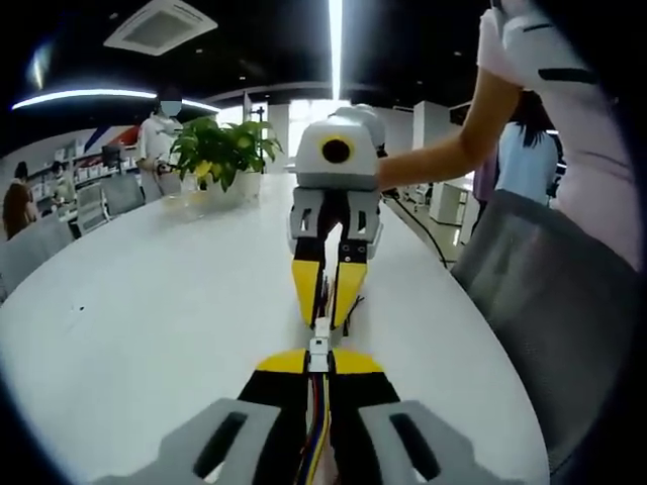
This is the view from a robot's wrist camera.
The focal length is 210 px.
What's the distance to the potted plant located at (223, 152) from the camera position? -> Close to 535 millimeters.
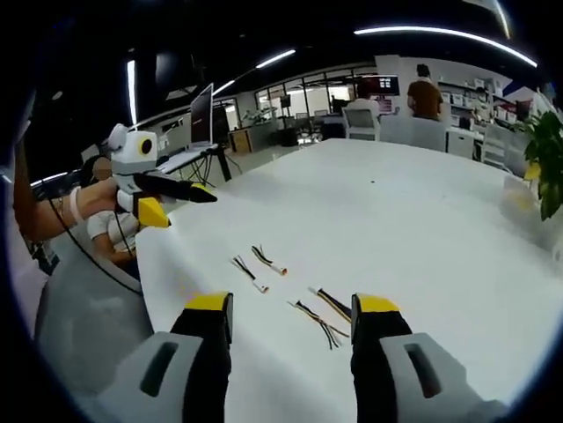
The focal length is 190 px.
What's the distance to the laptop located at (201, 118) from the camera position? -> Close to 632 millimeters.
